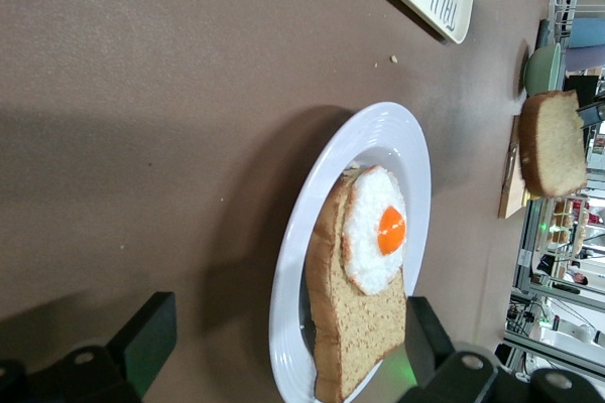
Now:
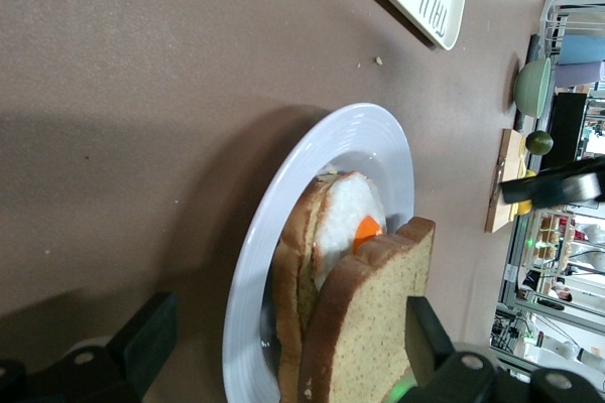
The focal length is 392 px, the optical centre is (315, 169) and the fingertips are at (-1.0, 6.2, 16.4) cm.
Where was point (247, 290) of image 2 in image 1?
[288, 276]
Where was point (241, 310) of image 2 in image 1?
[284, 294]
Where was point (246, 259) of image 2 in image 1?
[288, 248]
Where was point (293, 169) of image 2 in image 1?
[325, 167]
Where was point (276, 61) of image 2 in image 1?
[303, 67]
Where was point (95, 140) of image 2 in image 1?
[156, 149]
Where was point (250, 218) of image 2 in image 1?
[289, 211]
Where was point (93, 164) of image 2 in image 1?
[155, 170]
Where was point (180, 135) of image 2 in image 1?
[224, 140]
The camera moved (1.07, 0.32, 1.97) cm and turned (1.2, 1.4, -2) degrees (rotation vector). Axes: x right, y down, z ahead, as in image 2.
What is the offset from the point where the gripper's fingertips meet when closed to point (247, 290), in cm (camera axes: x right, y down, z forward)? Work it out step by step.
Same point in image 1: (288, 276)
Lens distortion: small
With the camera's turn undone = (288, 276) rotated by (-1.2, -1.4, 2) degrees = (274, 284)
Shift in x = 274 - 247 = 27 px
Pixels from centre = 274 - 315 = -41 px
Depth = (focal length * move right - pixels from centre * move ahead) / shift = (392 * 1.07 - (-41) * 1.97) / 27 = (419.44 - (-80.77)) / 27 = 500.21 / 27 = 18.5 cm
Right of the camera = (x - centre x) * depth / focal length = (247 - 315) * 18.5 / 392 = -3.2 cm
Down from the camera = (y - centre y) * depth / focal length = (290 - 169) * 18.5 / 392 = 5.7 cm
From the fingertips = (right, down, depth) - fingertips = (-3.2, 5.7, 18.5) - (-1.0, 6.2, 16.4) = (-2.2, -0.5, 2.1) cm
Between the fingers? no
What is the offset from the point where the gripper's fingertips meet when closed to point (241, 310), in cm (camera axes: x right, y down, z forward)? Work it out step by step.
Same point in image 1: (284, 294)
Lens distortion: small
With the camera's turn undone = (284, 294) rotated by (-1.2, -1.4, 2) degrees = (270, 302)
Shift in x = 270 - 241 = 29 px
Pixels from centre = 270 - 315 = -45 px
Depth = (focal length * move right - pixels from centre * move ahead) / shift = (392 * 1.07 - (-45) * 1.97) / 29 = (419.44 - (-88.65)) / 29 = 508.09 / 29 = 17.5 cm
Right of the camera = (x - centre x) * depth / focal length = (241 - 315) * 17.5 / 392 = -3.3 cm
Down from the camera = (y - centre y) * depth / focal length = (310 - 169) * 17.5 / 392 = 6.3 cm
From the fingertips = (right, down, depth) - fingertips = (-3.3, 6.3, 17.5) - (-1.0, 6.2, 16.4) = (-2.3, 0.1, 1.1) cm
Between the fingers? maybe
